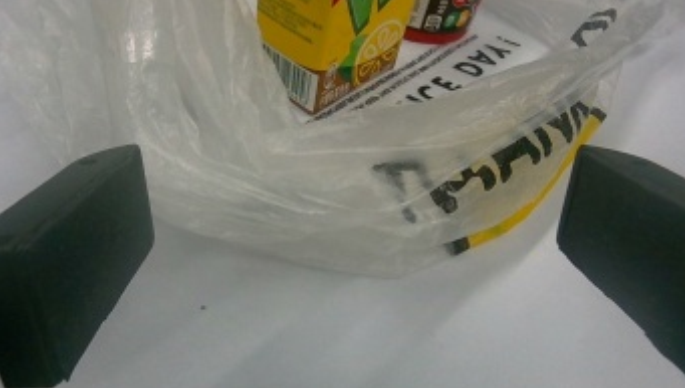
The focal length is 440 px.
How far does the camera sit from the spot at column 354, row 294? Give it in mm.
148

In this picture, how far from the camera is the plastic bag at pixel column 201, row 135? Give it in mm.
125

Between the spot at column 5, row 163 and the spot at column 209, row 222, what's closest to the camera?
spot at column 209, row 222

